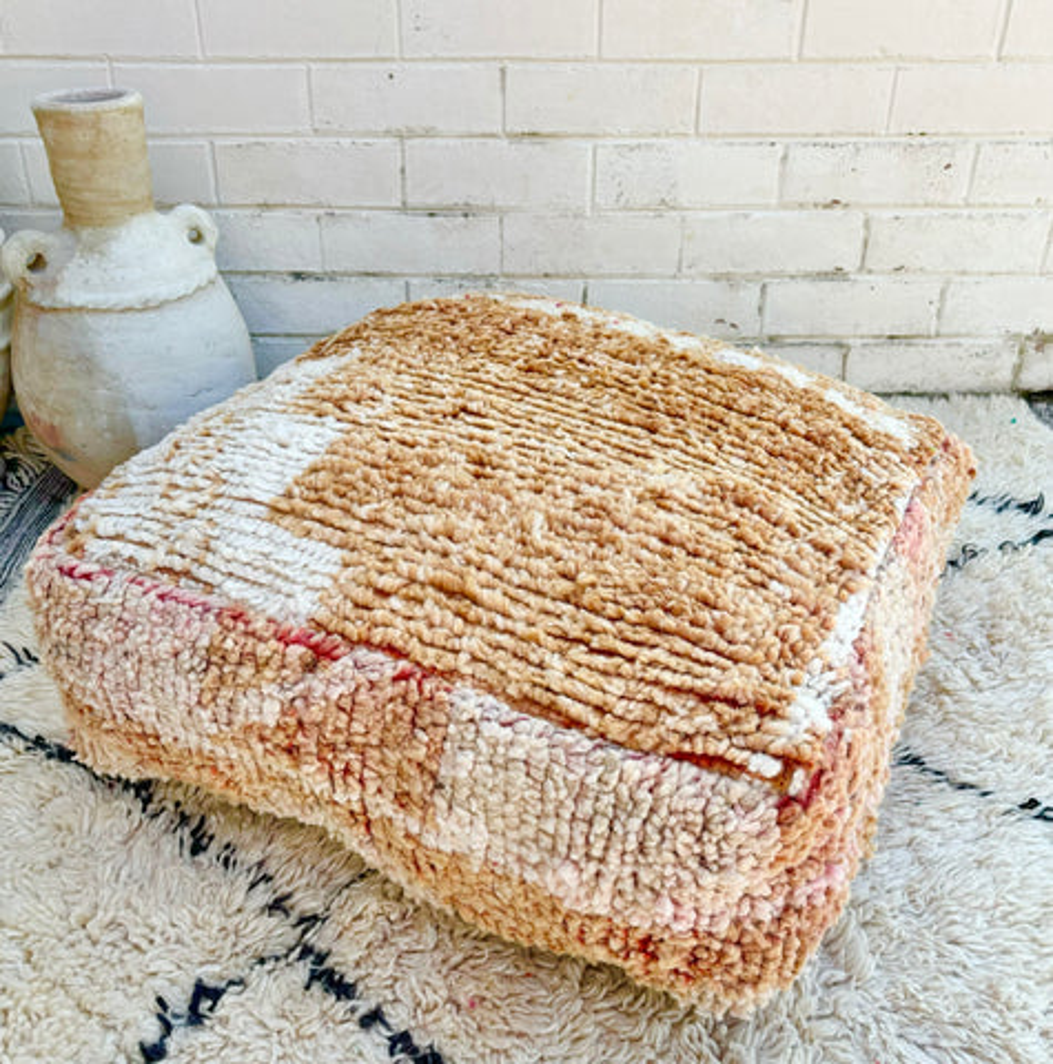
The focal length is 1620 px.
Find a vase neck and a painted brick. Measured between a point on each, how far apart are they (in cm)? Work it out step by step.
Vase neck: at (96, 154), depth ≈ 161.4 cm
Painted brick: at (220, 98), depth ≈ 177.7 cm
Gap in the image plane ≈ 13.5 cm
Depth gap = 177.7 − 161.4 = 16.3 cm
Distance = √(gap in the image plane² + depth gap²) = √(13.5² + 16.3²) = 21.2 cm
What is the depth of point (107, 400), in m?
1.669
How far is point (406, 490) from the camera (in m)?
1.324
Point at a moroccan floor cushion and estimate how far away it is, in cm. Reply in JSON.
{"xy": [528, 621], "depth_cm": 123.8}
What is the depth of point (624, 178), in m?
1.833
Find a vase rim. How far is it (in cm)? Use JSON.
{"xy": [87, 98], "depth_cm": 165.8}
